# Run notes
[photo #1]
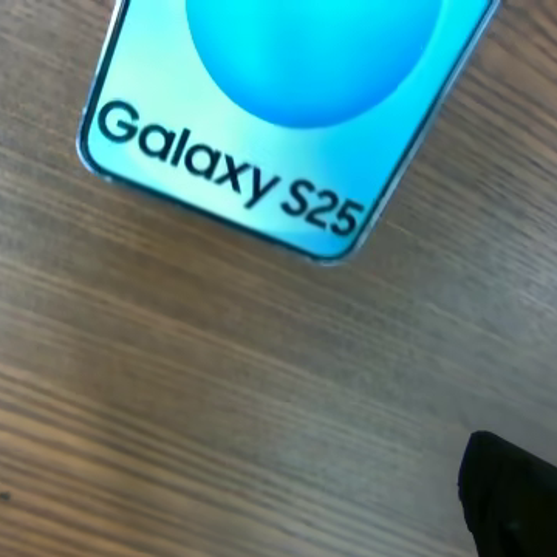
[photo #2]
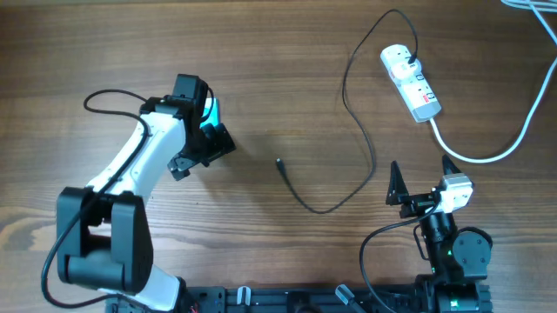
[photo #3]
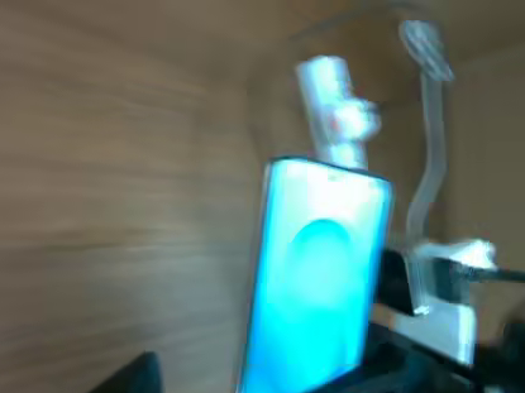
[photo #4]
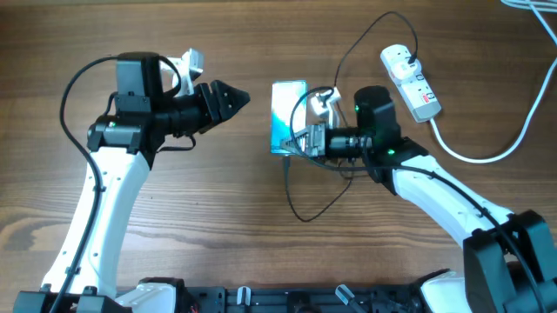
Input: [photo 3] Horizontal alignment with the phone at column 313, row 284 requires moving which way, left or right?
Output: right
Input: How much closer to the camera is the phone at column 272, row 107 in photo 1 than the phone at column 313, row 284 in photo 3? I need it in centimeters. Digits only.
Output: 4.8
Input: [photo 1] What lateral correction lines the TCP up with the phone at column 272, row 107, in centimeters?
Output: 1.1 to the right
